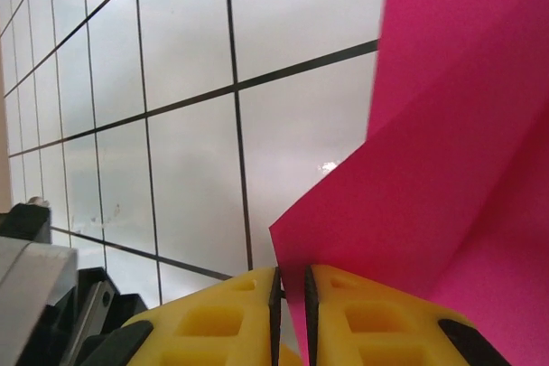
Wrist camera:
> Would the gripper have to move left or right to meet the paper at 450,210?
Right!
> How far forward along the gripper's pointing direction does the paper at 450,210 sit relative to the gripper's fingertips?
16 mm.
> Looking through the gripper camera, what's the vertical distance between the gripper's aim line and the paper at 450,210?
The paper at 450,210 is 12 mm up.
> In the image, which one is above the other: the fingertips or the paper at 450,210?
The paper at 450,210 appears above the fingertips in the image.
